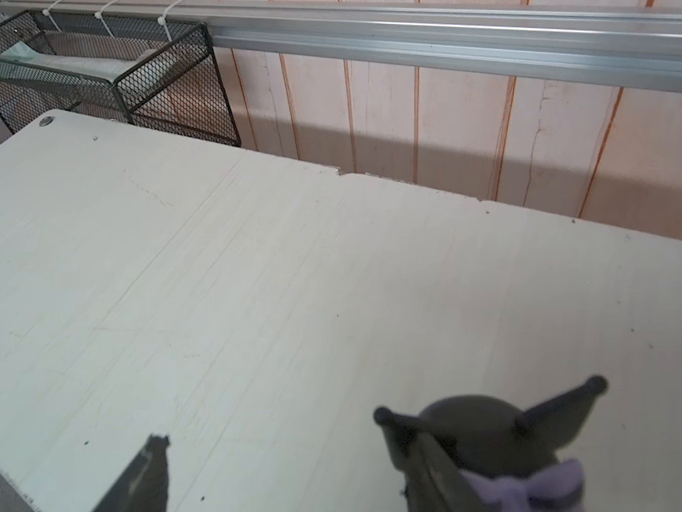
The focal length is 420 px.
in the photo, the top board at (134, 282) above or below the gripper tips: Above
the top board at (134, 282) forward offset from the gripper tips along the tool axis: 5 in
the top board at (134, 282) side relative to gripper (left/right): Left
